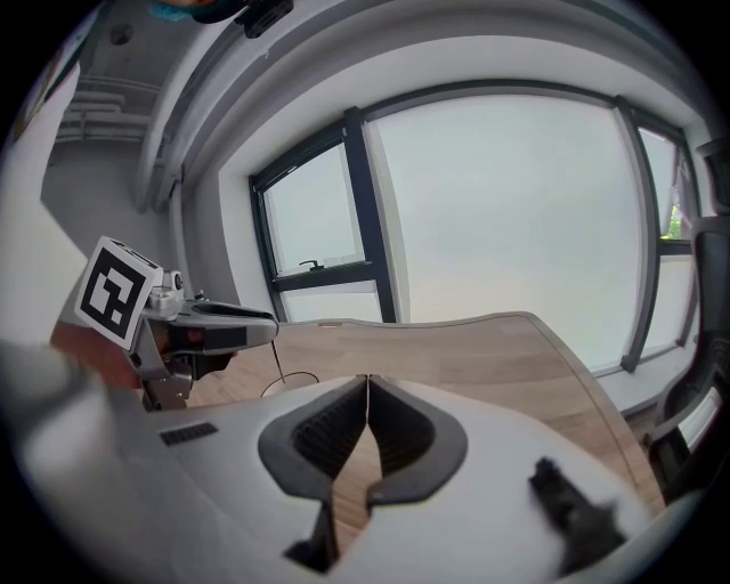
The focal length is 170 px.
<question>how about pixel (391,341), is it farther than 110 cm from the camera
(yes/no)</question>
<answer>no</answer>
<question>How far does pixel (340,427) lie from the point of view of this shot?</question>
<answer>7.8 cm</answer>
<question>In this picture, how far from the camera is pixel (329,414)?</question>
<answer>7.0 cm</answer>
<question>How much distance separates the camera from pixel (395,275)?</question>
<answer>89.3 cm</answer>
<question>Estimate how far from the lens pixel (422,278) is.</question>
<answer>88.6 cm</answer>
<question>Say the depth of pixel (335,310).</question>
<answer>113.8 cm</answer>
